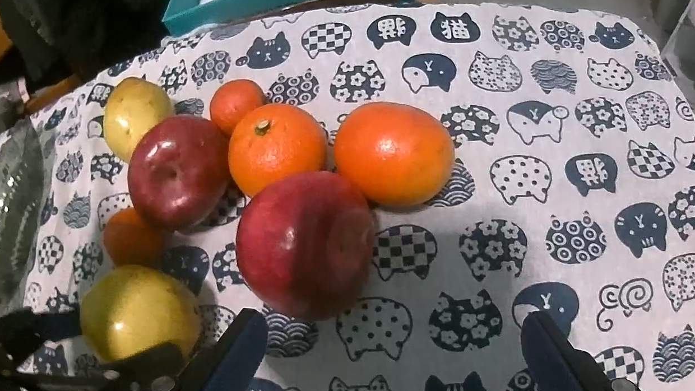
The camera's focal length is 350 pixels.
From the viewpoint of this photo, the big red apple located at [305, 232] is 5 in away.
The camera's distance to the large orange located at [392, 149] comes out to 7 in.
